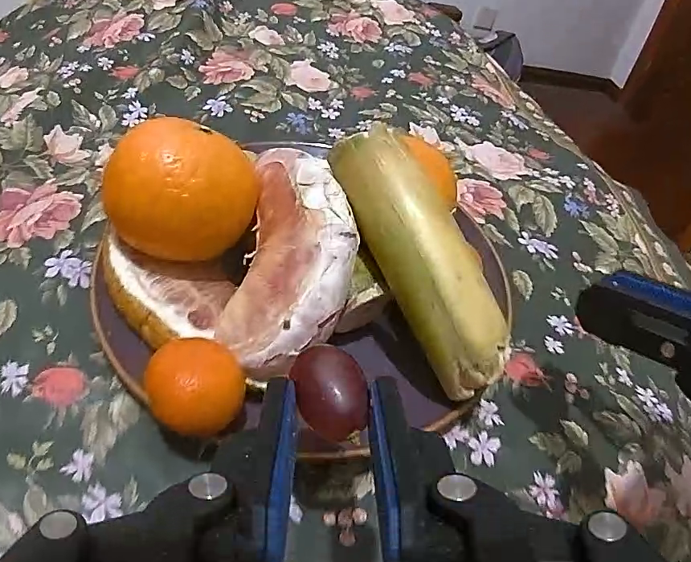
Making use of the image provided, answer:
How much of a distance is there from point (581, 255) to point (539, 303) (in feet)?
0.248

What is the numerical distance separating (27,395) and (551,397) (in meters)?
0.225

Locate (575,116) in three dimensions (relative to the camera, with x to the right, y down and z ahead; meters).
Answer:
(0.972, -0.682, 1.840)

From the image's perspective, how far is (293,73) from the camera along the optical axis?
0.388m

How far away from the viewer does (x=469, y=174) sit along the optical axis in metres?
0.335

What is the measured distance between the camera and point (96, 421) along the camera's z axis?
0.167 metres

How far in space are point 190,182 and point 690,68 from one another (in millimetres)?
2223

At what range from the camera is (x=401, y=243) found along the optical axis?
7.21 inches

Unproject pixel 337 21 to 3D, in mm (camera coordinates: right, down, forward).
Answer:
(-7, -271, 467)

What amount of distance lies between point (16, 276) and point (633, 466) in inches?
11.89

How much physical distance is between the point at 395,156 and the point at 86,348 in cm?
15.0

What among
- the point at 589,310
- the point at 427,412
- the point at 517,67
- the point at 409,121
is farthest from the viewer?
the point at 517,67

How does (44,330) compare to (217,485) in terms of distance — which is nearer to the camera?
(217,485)

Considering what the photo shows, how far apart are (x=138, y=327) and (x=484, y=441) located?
14.7 cm

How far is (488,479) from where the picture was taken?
180 millimetres

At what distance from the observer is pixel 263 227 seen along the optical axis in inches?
7.96

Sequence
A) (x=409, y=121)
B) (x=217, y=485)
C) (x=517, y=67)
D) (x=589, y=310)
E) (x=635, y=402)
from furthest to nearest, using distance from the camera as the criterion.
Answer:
(x=517, y=67) → (x=409, y=121) → (x=635, y=402) → (x=589, y=310) → (x=217, y=485)

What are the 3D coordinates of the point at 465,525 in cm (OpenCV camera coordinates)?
(2.0, 4.0, 7.3)

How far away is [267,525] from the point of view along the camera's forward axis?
0.073m

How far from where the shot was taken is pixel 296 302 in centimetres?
16.9

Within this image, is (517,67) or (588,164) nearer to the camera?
(588,164)

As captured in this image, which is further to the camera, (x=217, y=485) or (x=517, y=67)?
(x=517, y=67)

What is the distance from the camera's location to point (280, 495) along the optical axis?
0.270 ft
